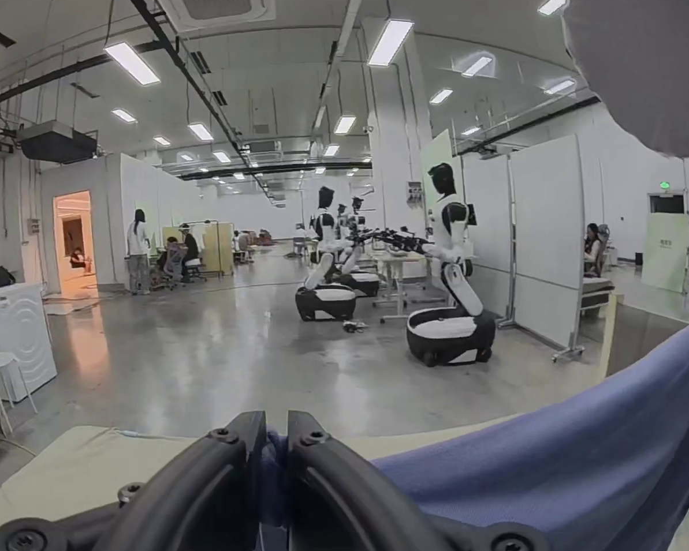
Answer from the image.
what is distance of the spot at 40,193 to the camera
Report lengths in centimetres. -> Approximately 518.1 cm.
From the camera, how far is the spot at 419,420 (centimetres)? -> Approximately 183.2 cm.
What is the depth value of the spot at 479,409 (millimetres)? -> Approximately 1878 mm.
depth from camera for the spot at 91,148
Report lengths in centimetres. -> Approximately 528.1 cm.
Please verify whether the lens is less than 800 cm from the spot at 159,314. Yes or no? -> Yes.
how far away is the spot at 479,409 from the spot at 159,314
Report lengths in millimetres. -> Approximately 4387 mm.
